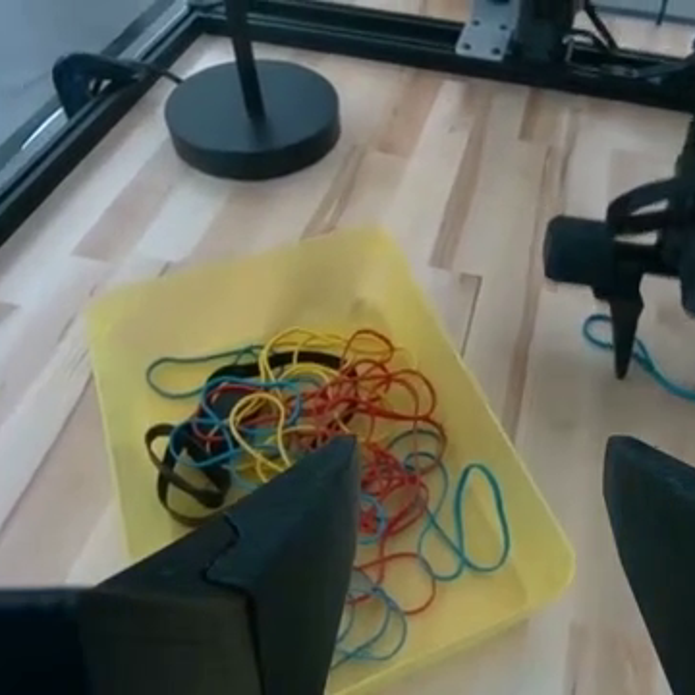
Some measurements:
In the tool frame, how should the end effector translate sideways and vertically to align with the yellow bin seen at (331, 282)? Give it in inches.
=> 3.1 in to the left, 1.9 in down.
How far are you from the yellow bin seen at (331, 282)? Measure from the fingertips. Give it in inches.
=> 13.7 in.
